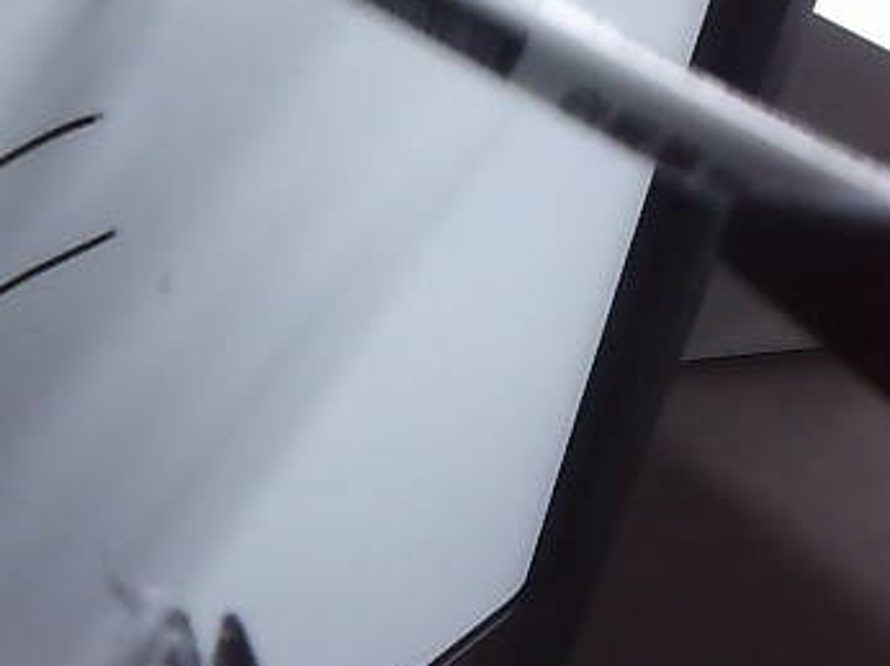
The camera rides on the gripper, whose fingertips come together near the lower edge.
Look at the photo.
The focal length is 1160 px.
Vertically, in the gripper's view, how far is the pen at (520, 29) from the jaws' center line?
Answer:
2 centimetres up
